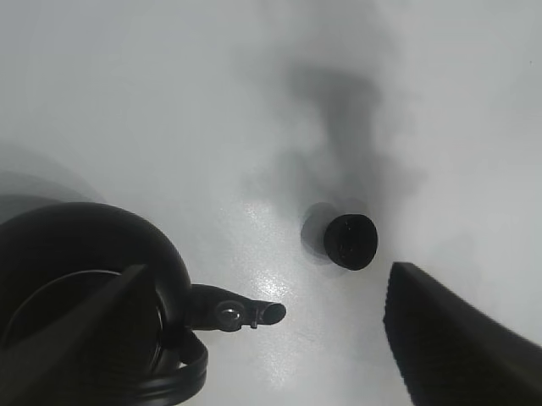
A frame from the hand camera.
Of the two, the surface at column 297, row 375 and the surface at column 469, row 311, which is closest to the camera?
The surface at column 469, row 311, it seems.
How far is the surface at column 250, row 108 from where the picture was taken? In cm, please.
It's roughly 35.4 centimetres from the lens.
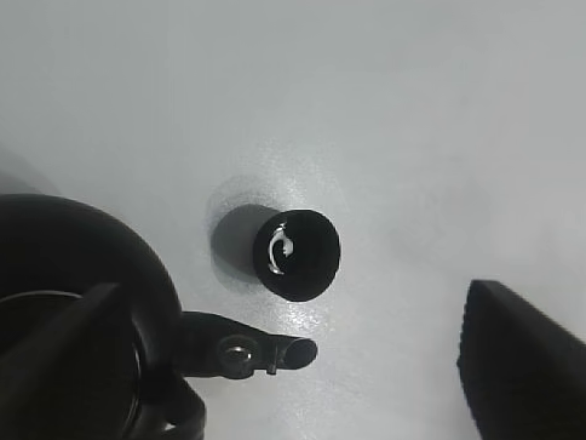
Of the two, the surface at column 368, row 343 and the surface at column 561, row 199, which is closest to the camera?
The surface at column 368, row 343, it seems.
How far is the surface at column 262, row 166 from where the picture was taken? In cm, please.
It's roughly 34.8 centimetres from the lens.
